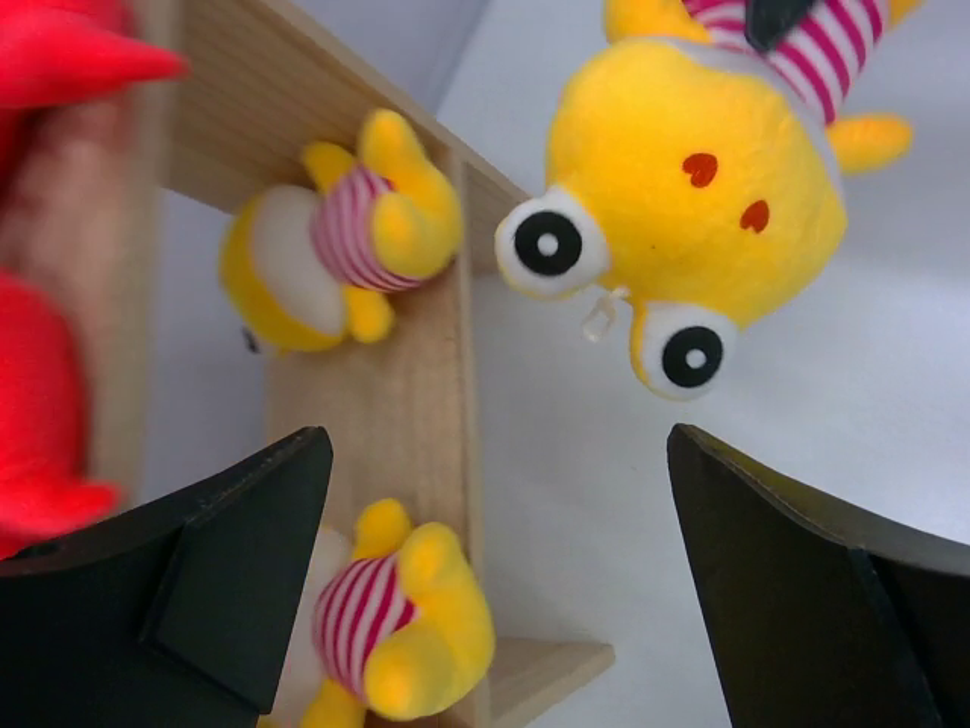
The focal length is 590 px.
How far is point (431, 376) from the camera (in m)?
0.39
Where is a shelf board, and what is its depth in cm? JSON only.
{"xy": [275, 84], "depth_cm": 34.1}
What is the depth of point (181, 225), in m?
0.61
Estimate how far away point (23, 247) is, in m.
0.25
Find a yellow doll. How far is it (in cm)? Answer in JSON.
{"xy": [699, 152], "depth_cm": 18.7}
